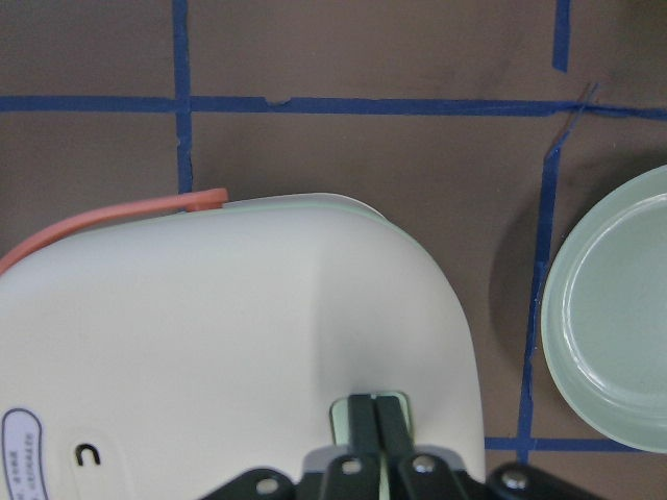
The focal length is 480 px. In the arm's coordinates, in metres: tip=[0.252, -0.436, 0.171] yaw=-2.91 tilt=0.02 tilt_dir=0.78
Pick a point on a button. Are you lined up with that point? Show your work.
Button: pixel (342, 419)
Going straight down, the gripper lands at: (356, 300)
Offset right in the image ≈ -0.010 m
Offset up in the image ≈ 0.003 m
Image right, in the arm's axes = (cos(yaw), sin(yaw)) = (cos(-2.91), sin(-2.91)) = (-0.973, -0.230)
Image up, in the arm's axes = (-sin(yaw), cos(yaw)) = (0.230, -0.973)
Move = offset right × image right + offset up × image up = -0.010 × (-0.973, -0.230) + 0.003 × (0.230, -0.973) = (0.010, -0.001) m
Target = tip + move = (0.252, -0.436) + (0.010, -0.001) = (0.262, -0.437) m
Distance to move = √(0.010² + (-0.001)²) = 0.010 m
Lined up (within 0.02 m)? 0.010 < 0.02, so yes
